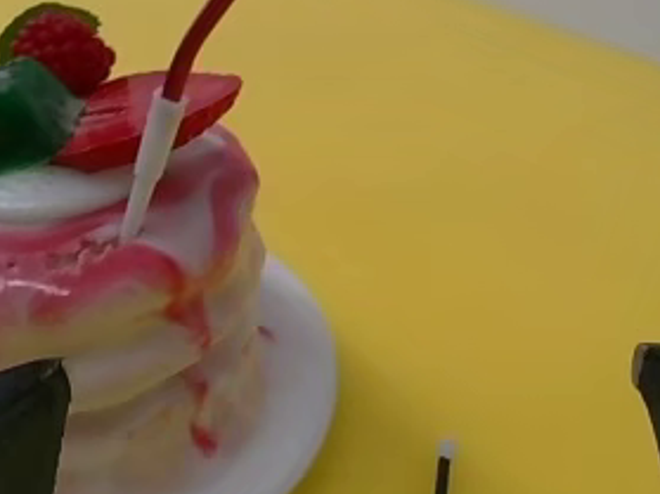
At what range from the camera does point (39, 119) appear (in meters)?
0.148

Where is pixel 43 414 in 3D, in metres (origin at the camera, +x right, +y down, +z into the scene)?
(-0.029, 0.017, 0.091)

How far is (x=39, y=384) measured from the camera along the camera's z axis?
91 millimetres

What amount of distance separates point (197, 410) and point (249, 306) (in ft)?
0.072

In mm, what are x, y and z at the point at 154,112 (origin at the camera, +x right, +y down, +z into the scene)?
(-27, -20, 140)

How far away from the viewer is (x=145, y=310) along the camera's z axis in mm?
150

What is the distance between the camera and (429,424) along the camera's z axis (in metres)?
0.211

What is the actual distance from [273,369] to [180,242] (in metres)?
0.056

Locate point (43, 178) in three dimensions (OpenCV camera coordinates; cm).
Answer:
(-4.7, -1.1, 14.9)

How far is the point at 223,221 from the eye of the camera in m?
0.158

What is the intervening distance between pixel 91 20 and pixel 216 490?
0.303 ft

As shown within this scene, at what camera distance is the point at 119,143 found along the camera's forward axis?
14.9 centimetres

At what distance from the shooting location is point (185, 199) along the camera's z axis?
15.5cm

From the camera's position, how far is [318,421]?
7.45 inches

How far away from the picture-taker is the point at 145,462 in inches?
6.55
